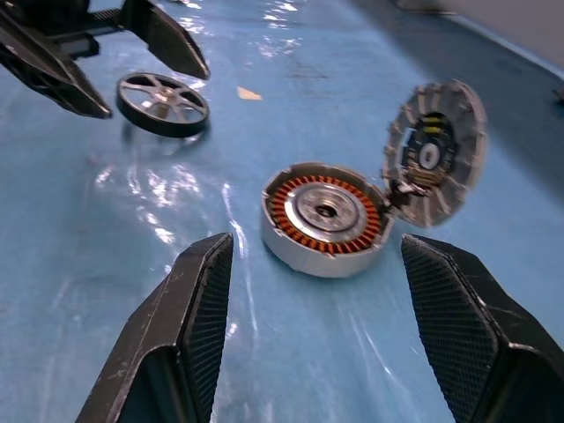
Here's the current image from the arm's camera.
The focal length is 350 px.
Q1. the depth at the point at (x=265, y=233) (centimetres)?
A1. Maybe 23.8cm.

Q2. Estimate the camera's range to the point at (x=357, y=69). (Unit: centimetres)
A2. It's 48.9cm away.

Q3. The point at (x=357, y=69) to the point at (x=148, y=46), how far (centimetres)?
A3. Just about 33.4cm.

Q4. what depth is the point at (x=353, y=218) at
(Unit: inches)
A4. Its depth is about 9.6in.

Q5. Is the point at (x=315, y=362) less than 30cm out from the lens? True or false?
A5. true

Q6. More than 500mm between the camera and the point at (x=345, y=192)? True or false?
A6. false

